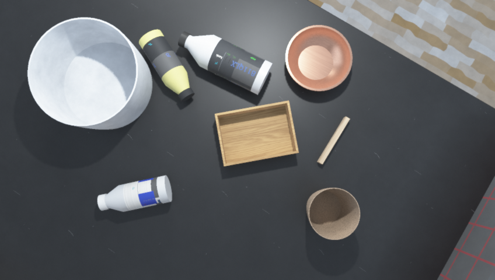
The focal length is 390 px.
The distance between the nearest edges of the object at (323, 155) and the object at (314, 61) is 6cm.
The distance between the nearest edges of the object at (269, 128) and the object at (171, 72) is 6cm.
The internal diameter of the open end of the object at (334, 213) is 9cm.
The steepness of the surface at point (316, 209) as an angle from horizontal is 0 deg.
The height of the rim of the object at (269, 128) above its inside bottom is 4cm.
